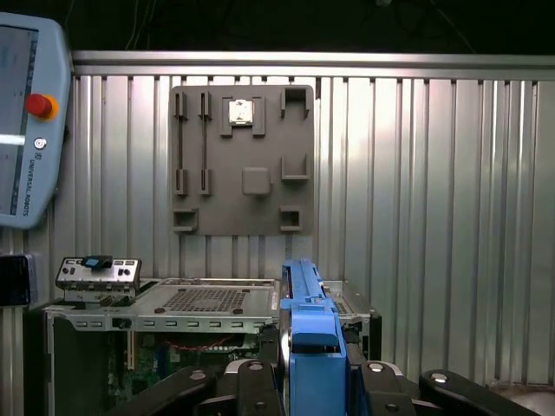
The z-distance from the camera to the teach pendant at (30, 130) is 47.2 cm.
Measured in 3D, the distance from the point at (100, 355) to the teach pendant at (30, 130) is 33.1 cm.
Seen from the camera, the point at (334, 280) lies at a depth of 50.7 cm.
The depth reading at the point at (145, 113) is 50.7 cm.
